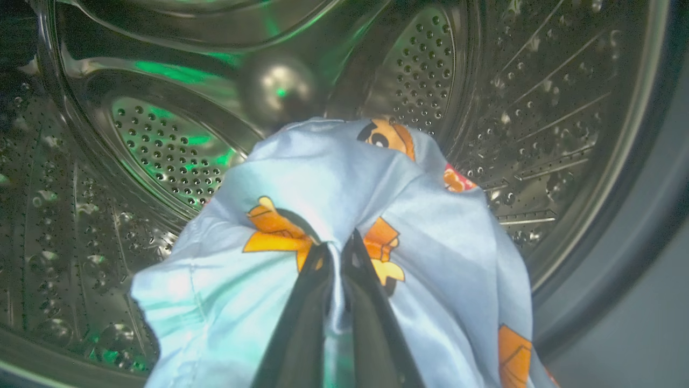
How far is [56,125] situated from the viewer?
214 millimetres

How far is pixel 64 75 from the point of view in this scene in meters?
0.216

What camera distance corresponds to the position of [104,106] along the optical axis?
246 mm

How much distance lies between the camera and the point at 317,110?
0.309 metres

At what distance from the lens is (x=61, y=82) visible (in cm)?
21.5

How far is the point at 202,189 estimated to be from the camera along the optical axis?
312 mm

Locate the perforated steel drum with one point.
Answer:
(161,151)

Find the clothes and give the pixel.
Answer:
[302, 178]
